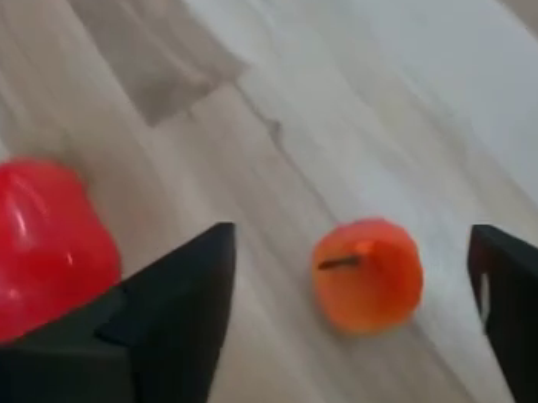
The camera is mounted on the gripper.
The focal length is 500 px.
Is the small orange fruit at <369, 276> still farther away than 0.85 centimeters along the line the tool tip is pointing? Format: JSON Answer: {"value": true}
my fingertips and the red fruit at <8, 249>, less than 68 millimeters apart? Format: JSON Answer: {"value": false}
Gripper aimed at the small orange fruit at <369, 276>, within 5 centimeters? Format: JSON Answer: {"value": true}
